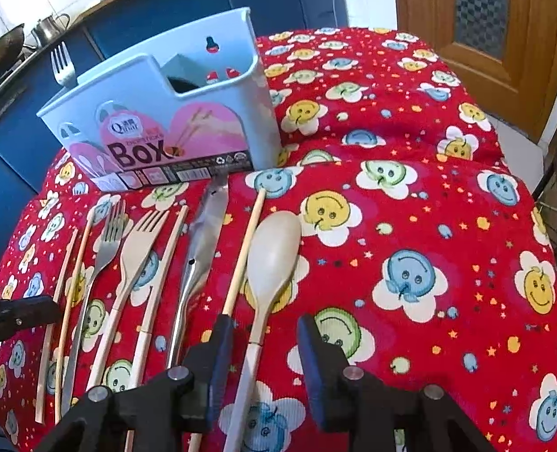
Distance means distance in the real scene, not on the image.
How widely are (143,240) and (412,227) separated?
0.169 m

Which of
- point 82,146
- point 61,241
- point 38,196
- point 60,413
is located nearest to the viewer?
point 60,413

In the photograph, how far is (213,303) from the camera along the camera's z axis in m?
0.140

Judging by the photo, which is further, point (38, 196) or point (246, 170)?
point (38, 196)

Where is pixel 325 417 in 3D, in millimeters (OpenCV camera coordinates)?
(14, 53, 62)

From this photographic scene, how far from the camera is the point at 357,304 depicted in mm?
124

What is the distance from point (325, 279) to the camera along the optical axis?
135 mm

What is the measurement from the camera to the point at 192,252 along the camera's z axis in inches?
6.20

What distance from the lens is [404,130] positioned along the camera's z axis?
20.0 cm

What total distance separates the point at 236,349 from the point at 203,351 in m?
0.040

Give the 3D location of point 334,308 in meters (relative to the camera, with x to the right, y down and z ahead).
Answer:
(0.027, 0.039, 0.125)

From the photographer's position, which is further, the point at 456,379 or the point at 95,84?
the point at 95,84

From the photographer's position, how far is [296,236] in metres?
0.147

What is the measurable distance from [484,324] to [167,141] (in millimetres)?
224

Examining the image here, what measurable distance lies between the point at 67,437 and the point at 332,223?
0.505 feet

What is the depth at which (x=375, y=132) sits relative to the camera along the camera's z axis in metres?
0.208

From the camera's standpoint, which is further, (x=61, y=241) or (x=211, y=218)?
(x=61, y=241)

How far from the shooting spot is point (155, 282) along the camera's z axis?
149mm

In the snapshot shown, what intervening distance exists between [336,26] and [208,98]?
4.738ft

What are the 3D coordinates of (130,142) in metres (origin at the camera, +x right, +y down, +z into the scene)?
(-0.108, -0.065, 0.174)

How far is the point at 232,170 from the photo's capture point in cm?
19.9

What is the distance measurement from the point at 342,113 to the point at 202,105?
117mm

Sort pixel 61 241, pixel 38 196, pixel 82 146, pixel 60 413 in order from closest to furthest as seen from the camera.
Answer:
pixel 60 413, pixel 82 146, pixel 61 241, pixel 38 196
